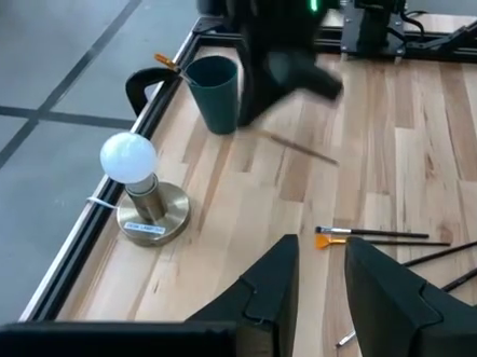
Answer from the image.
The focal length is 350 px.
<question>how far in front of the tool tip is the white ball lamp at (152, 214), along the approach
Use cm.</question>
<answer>To be level with the white ball lamp at (152, 214), the gripper must still advance 33 centimetres.</answer>
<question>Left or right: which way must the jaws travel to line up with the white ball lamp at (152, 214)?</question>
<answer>For alignment with the white ball lamp at (152, 214), the direction of travel is left.</answer>
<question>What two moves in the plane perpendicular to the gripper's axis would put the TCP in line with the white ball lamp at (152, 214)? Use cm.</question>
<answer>The in-plane displacement from the gripper axis to the white ball lamp at (152, 214) amounts to 19 centimetres to the left and 12 centimetres down.</answer>
